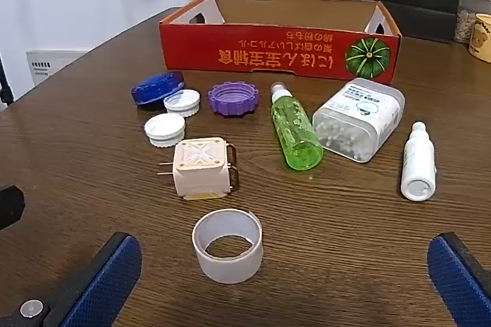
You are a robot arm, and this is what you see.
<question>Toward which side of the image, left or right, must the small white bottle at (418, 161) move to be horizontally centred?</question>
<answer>left</answer>
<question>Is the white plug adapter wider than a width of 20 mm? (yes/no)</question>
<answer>yes</answer>
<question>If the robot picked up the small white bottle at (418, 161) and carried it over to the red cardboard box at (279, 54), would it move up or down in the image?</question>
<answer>up</answer>
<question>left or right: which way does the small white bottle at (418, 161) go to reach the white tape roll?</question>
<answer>left</answer>
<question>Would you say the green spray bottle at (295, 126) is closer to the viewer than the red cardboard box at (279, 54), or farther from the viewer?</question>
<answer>closer</answer>
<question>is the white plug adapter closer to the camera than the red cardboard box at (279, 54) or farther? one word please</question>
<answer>closer</answer>
